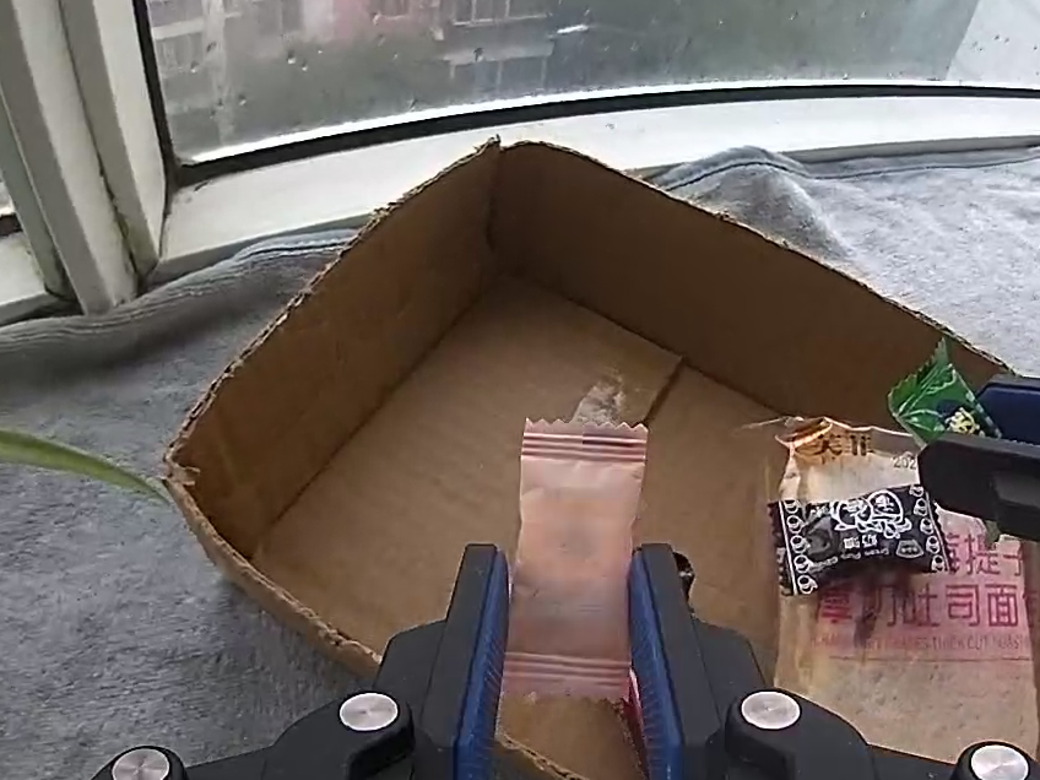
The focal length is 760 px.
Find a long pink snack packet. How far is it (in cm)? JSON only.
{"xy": [579, 469], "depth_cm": 13.4}
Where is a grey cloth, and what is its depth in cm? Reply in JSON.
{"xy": [95, 634], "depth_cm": 18.6}
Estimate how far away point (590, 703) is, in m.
0.198
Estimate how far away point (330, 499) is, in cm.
22.5
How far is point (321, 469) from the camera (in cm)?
23.1
